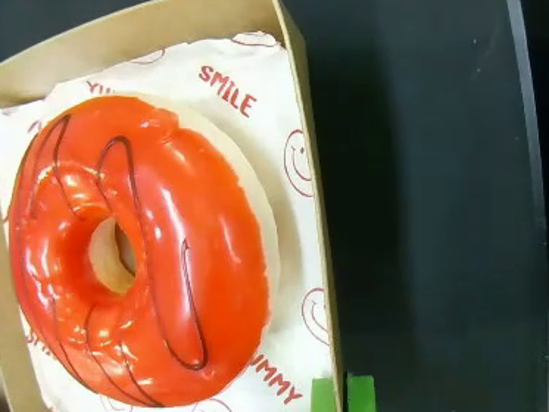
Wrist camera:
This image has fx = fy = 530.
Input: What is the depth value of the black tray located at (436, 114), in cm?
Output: It's 16.9 centimeters away.
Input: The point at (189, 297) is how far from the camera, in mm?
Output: About 124 millimeters from the camera.
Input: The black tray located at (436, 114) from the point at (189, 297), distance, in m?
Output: The distance is about 0.101 meters.
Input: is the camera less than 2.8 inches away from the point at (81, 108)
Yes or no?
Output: No
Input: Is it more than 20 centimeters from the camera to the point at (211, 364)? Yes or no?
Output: No
